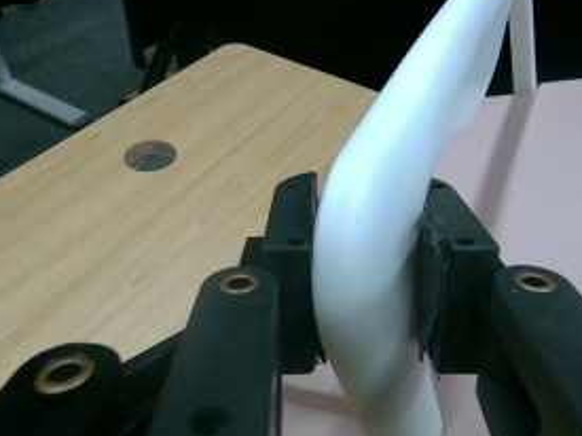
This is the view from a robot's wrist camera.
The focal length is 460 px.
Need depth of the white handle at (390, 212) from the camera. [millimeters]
86mm.
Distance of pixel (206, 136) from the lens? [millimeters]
About 493mm from the camera.
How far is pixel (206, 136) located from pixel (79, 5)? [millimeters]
2112mm
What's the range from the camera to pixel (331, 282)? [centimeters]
About 8.4cm.
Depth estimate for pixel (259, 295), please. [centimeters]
About 7.4cm from the camera.
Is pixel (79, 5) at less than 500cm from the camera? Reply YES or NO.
YES
